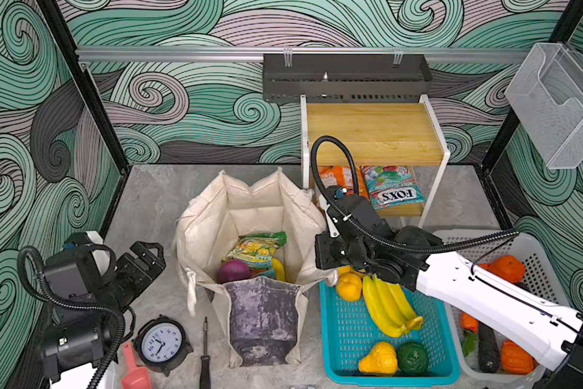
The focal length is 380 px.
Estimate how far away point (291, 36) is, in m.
0.958
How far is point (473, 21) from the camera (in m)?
0.924
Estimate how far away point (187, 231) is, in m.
0.785
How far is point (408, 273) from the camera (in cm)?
52.7
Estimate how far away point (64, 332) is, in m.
0.470
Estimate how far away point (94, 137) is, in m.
1.108
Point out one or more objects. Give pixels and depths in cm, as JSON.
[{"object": "black handled screwdriver", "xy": [205, 363], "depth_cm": 83.6}, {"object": "yellow pear", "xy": [382, 359], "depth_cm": 79.3}, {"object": "black alarm clock", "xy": [160, 343], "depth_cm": 84.7}, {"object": "silver aluminium rail", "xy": [503, 55], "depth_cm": 96.5}, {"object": "green avocado", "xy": [412, 358], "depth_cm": 79.8}]
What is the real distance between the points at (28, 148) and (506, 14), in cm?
113.4
